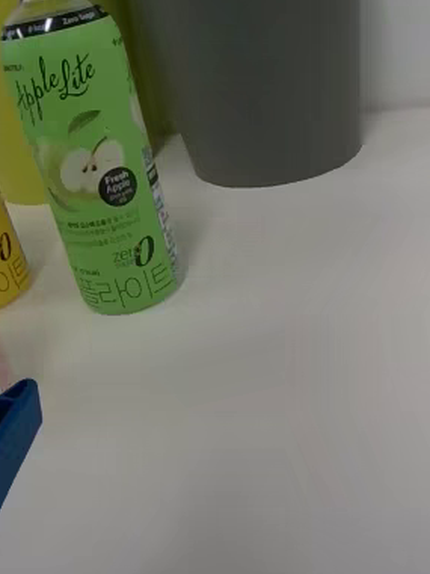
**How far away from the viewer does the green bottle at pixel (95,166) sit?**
12.1 inches

